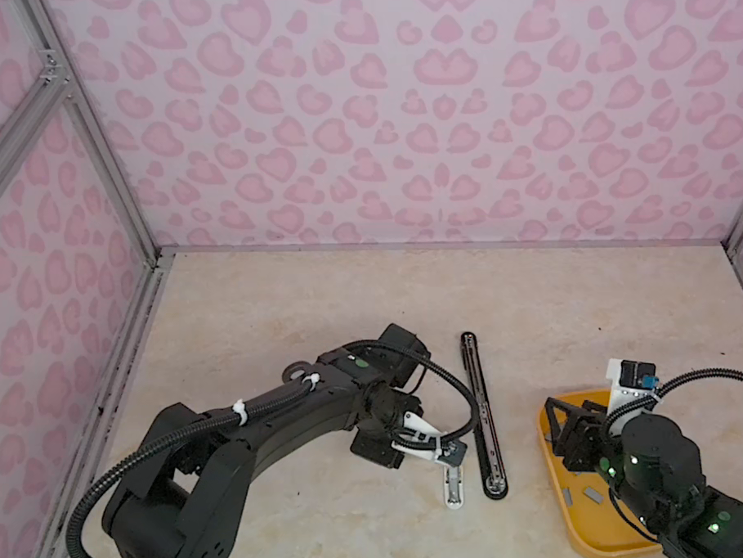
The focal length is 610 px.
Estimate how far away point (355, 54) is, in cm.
97.1
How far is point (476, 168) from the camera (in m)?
1.134
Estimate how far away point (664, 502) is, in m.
0.600
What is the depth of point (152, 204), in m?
1.188
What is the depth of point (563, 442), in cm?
72.8
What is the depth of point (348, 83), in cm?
100.4
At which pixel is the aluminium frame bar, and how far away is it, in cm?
(46, 85), 91.1 cm
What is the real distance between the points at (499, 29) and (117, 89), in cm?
62.5
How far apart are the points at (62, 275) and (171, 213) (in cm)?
26.1
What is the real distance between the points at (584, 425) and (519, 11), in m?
0.621
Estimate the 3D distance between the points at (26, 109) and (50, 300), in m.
0.285
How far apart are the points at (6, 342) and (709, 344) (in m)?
1.120
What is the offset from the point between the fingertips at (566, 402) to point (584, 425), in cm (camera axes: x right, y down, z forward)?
-0.6, 0.7, -10.9
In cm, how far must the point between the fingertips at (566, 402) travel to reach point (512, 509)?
20.1
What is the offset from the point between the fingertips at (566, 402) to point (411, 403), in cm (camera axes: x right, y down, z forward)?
-20.5, 0.5, 2.4
